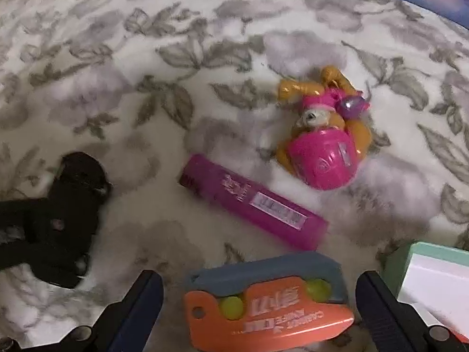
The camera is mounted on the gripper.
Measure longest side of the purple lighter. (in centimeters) 7.8cm.
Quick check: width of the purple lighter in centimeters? 1.9cm.
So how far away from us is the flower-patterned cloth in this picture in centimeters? 18.4cm.
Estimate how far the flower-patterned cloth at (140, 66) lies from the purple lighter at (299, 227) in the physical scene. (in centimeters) 15.8cm.
